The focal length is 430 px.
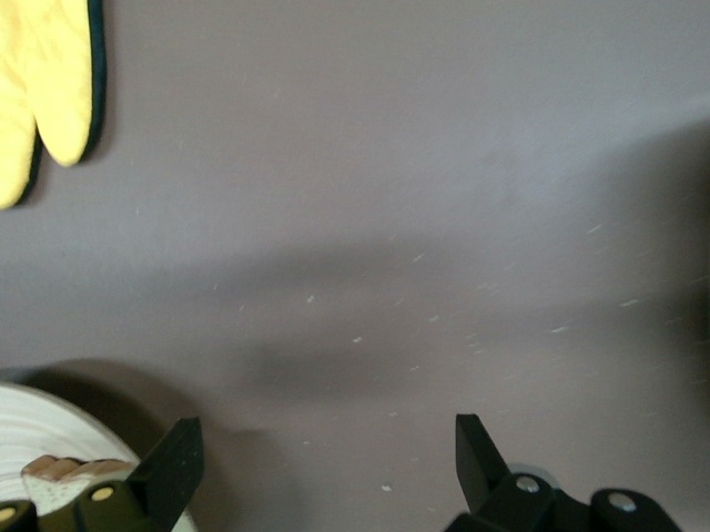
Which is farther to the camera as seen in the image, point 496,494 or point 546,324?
point 546,324

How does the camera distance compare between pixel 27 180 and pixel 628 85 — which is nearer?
pixel 628 85

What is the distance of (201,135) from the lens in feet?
1.03

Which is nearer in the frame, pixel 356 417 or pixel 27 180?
pixel 356 417

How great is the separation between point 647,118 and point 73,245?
0.42 meters

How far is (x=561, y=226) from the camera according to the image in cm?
28.0

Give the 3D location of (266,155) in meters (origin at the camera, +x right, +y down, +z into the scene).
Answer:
(-0.065, -0.080, 0.307)

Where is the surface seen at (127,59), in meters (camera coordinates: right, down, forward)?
(-0.172, -0.155, 0.317)

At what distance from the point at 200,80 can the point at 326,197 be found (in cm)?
12.7

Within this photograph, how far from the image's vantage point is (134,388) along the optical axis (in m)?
0.34

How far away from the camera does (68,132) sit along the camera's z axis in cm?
32.7

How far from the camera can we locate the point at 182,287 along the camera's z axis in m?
0.33

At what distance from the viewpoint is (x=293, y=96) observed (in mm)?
299

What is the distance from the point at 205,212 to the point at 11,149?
17.1 cm

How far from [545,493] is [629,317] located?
8.89 inches

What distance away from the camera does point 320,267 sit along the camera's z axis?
0.31 meters

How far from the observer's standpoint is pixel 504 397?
0.979 feet
